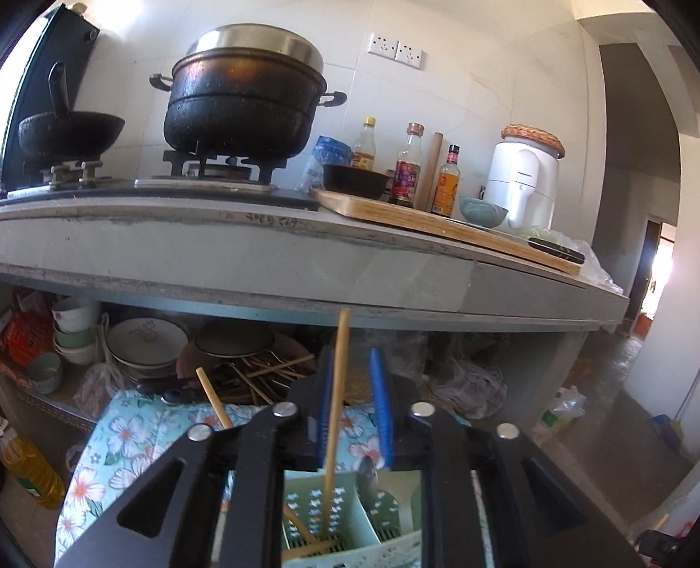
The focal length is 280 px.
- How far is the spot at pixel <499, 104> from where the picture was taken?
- 72.5 cm
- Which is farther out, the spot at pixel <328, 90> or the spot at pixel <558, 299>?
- the spot at pixel <328, 90>
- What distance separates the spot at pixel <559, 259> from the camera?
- 34.3 cm
